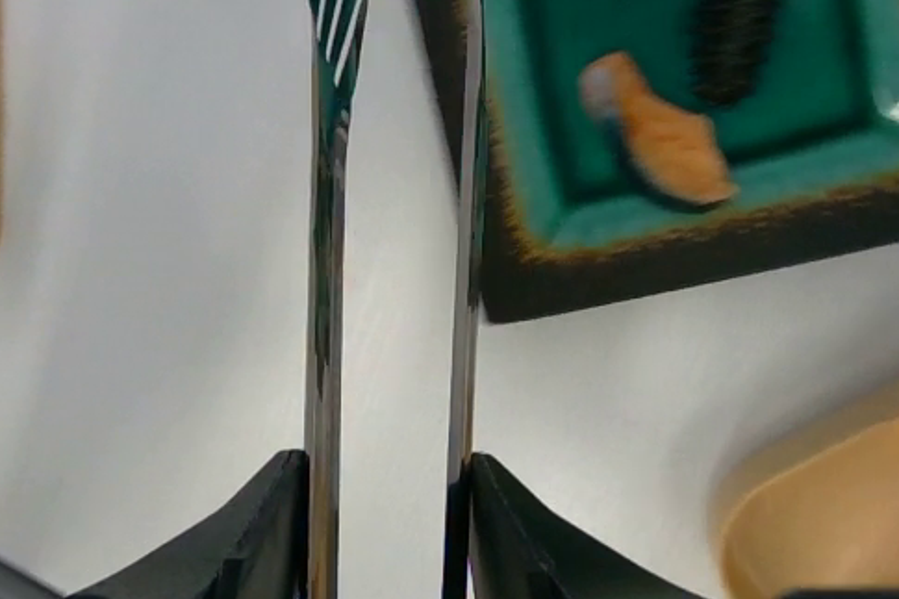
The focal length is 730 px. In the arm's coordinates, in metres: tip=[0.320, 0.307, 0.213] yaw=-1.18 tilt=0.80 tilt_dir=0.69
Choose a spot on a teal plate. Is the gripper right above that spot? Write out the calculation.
Teal plate: pixel (849, 128)
Where the gripper would land: (514, 366)
Error right in the image ≈ 0.131 m
Error up in the image ≈ 0.097 m
Image right, in the arm's axes = (cos(yaw), sin(yaw)) = (cos(-1.18), sin(-1.18)) = (0.381, -0.925)
Image up, in the arm's axes = (-sin(yaw), cos(yaw)) = (0.925, 0.381)
Move = error right × image right + error up × image up = 0.131 × (0.381, -0.925) + 0.097 × (0.925, 0.381) = (0.140, -0.084) m
Target = tip + move = (0.320, 0.307) + (0.140, -0.084) = (0.460, 0.223) m
Length of the move = √(0.140² + (-0.084)²) = 0.163 m
Lined up (within 0.02 m)? 0.163 ≥ 0.02, so no
